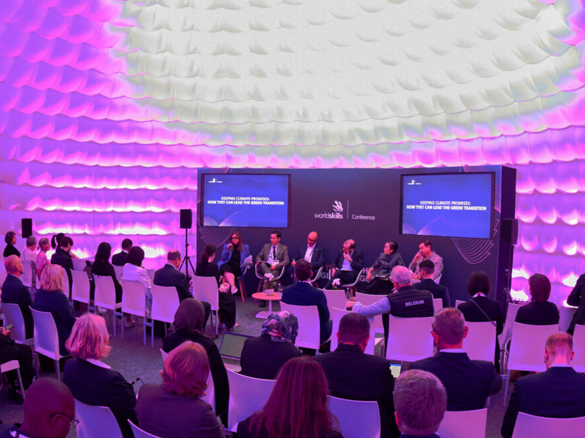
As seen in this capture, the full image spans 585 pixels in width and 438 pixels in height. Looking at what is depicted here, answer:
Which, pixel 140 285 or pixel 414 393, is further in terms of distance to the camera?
pixel 140 285

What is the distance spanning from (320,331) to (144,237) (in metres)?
7.97

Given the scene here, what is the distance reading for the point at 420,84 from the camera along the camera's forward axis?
10327 millimetres

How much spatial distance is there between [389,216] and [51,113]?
6.67 meters

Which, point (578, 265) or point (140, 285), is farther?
point (578, 265)

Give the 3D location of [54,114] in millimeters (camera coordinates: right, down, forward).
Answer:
(-4524, -1996, 10738)

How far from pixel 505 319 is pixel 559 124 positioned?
10.7 feet

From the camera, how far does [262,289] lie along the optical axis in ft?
36.7

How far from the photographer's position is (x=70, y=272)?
29.3 feet

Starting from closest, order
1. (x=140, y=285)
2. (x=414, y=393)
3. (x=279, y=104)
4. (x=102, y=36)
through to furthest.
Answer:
(x=414, y=393)
(x=140, y=285)
(x=102, y=36)
(x=279, y=104)

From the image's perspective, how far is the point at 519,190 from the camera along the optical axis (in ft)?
34.3

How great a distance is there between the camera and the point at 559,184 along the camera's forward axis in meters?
9.58

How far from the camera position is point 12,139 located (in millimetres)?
11044

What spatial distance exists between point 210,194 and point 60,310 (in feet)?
22.1

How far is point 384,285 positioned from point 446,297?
3.28ft

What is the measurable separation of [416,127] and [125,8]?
5.64 meters

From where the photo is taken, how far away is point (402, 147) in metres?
11.8

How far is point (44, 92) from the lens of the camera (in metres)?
10.3

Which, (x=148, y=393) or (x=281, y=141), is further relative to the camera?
(x=281, y=141)

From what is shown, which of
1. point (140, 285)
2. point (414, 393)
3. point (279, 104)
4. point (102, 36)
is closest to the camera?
point (414, 393)

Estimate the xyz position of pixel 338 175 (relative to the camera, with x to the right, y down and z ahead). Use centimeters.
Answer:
(90, -87, 1156)

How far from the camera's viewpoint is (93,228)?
41.4 ft

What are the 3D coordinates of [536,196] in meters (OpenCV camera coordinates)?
(4.23, -0.39, 10.20)
